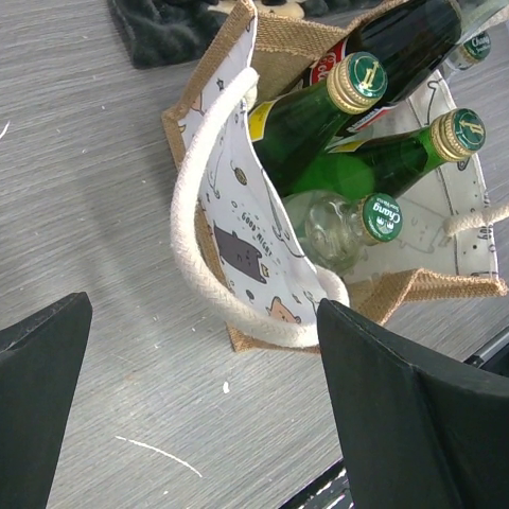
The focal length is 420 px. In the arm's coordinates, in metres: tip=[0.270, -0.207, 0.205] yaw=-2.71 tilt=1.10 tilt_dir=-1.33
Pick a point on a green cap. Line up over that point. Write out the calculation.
Green cap: at (382, 214)
Spot straight below the gripper: (201, 304)
Gap right in the image: about 0.110 m
Gap up in the image: about 0.052 m
Image right, in the arm's axes = (cos(yaw), sin(yaw)) = (cos(-2.71), sin(-2.71)) = (-0.908, -0.418)
Image up, in the arm's axes = (-sin(yaw), cos(yaw)) = (0.418, -0.908)
Move = gap right * image right + gap up * image up = 0.110 * (-0.908, -0.418) + 0.052 * (0.418, -0.908) = (-0.078, -0.093) m
Target = tip + move = (0.270, -0.207) + (-0.078, -0.093) = (0.192, -0.300) m
Length of the move = sqrt((-0.078)^2 + (-0.093)^2) = 0.121 m
Lined up before the move (within 0.02 m)? 0.121 >= 0.02, so no
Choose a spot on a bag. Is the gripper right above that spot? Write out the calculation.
Bag: at (255, 276)
Spot straight below the gripper: (201, 304)
Gap right in the image: about 0.088 m
Gap up in the image: about 0.031 m
Image right, in the arm's axes = (cos(yaw), sin(yaw)) = (cos(-2.71), sin(-2.71)) = (-0.908, -0.418)
Image up, in the arm's axes = (-sin(yaw), cos(yaw)) = (0.418, -0.908)
Move = gap right * image right + gap up * image up = 0.088 * (-0.908, -0.418) + 0.031 * (0.418, -0.908) = (-0.067, -0.065) m
Target = tip + move = (0.270, -0.207) + (-0.067, -0.065) = (0.203, -0.272) m
Length of the move = sqrt((-0.067)^2 + (-0.065)^2) = 0.093 m
Lined up (within 0.02 m)? 0.093 >= 0.02, so no
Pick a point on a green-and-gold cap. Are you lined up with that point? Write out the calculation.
Green-and-gold cap: at (358, 80)
Spot straight below the gripper: (201, 304)
Gap right in the image: about 0.082 m
Gap up in the image: about 0.112 m
Image right, in the arm's axes = (cos(yaw), sin(yaw)) = (cos(-2.71), sin(-2.71)) = (-0.908, -0.418)
Image up, in the arm's axes = (-sin(yaw), cos(yaw)) = (0.418, -0.908)
Move = gap right * image right + gap up * image up = 0.082 * (-0.908, -0.418) + 0.112 * (0.418, -0.908) = (-0.028, -0.136) m
Target = tip + move = (0.270, -0.207) + (-0.028, -0.136) = (0.242, -0.343) m
Length of the move = sqrt((-0.028)^2 + (-0.136)^2) = 0.139 m
Lined up (within 0.02 m)? 0.139 >= 0.02, so no
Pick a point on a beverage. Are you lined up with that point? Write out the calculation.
Beverage: at (332, 225)
Spot straight below the gripper: (201, 304)
Gap right in the image: about 0.101 m
Gap up in the image: about 0.052 m
Image right, in the arm's axes = (cos(yaw), sin(yaw)) = (cos(-2.71), sin(-2.71)) = (-0.908, -0.418)
Image up, in the arm's axes = (-sin(yaw), cos(yaw)) = (0.418, -0.908)
Move = gap right * image right + gap up * image up = 0.101 * (-0.908, -0.418) + 0.052 * (0.418, -0.908) = (-0.070, -0.089) m
Target = tip + move = (0.270, -0.207) + (-0.070, -0.089) = (0.200, -0.296) m
Length of the move = sqrt((-0.070)^2 + (-0.089)^2) = 0.113 m
Lined up (within 0.02 m)? 0.113 >= 0.02, so no
